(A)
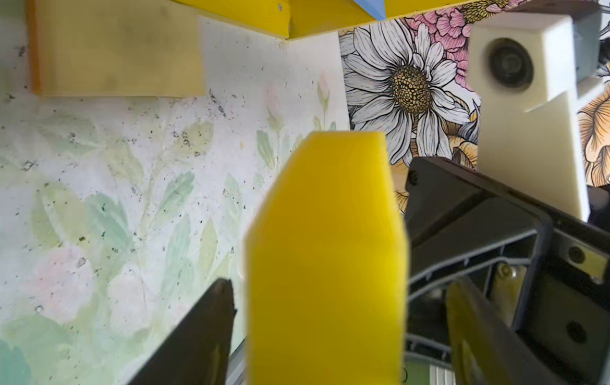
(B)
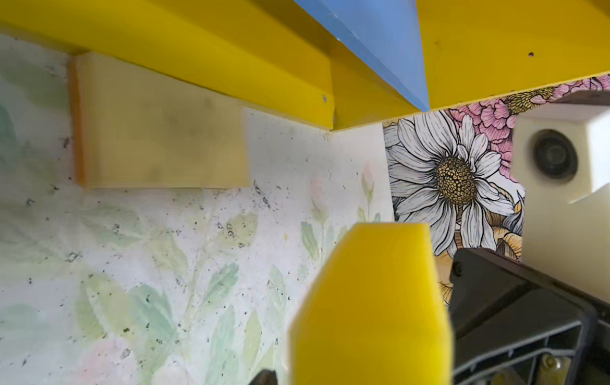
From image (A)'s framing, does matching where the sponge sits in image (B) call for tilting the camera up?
yes
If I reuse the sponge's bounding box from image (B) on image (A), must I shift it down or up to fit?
up
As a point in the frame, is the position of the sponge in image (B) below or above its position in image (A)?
below
